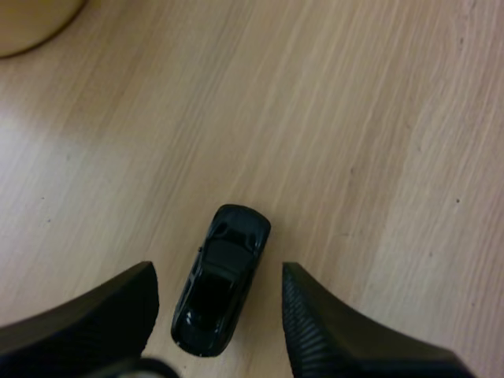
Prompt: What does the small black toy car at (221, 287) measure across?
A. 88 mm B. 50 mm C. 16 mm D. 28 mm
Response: D. 28 mm

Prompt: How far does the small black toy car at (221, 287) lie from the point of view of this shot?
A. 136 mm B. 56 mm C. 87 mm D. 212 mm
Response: A. 136 mm

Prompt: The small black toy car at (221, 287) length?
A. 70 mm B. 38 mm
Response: A. 70 mm

